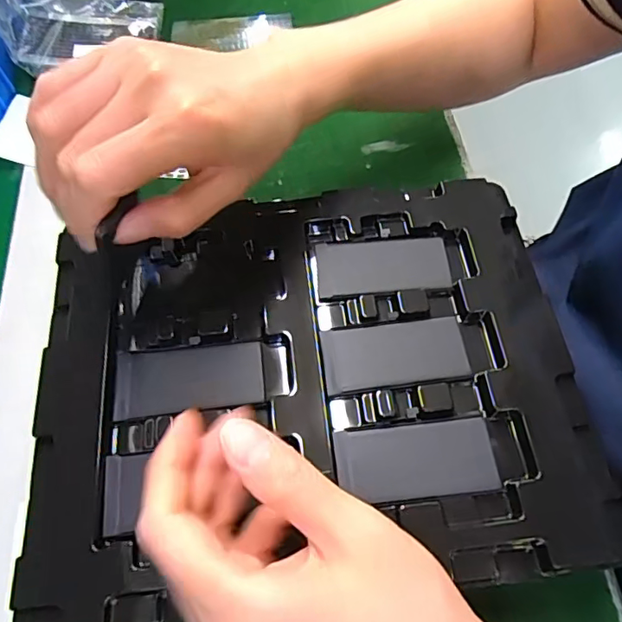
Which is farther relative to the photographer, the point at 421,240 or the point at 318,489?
the point at 421,240

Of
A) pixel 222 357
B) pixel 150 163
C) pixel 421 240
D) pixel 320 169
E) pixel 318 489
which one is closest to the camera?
pixel 318 489

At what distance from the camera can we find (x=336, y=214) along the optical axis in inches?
12.49

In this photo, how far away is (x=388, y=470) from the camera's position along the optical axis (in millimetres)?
257

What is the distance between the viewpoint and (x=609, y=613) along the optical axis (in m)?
0.265

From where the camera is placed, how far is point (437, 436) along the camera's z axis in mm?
262

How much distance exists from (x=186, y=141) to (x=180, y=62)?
43mm

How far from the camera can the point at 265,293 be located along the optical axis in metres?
0.310

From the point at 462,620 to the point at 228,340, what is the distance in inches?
6.69

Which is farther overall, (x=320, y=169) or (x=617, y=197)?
(x=320, y=169)

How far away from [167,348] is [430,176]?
0.237m

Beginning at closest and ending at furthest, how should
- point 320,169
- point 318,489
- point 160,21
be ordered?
point 318,489 < point 320,169 < point 160,21

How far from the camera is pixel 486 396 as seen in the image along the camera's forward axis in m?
0.273

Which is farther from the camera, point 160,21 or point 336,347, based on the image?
point 160,21

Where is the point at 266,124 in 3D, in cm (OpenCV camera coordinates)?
(-2.1, -8.5, 23.6)

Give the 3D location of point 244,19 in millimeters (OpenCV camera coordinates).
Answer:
(-62, -269, 473)

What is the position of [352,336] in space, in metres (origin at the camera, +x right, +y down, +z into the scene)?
(0.023, 0.014, 0.287)

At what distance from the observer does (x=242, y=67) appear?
25.1 cm

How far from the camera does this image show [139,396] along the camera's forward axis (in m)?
0.272

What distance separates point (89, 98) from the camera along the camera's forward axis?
0.707 feet

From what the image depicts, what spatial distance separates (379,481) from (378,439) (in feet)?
0.064

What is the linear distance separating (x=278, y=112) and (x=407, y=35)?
12.0 cm
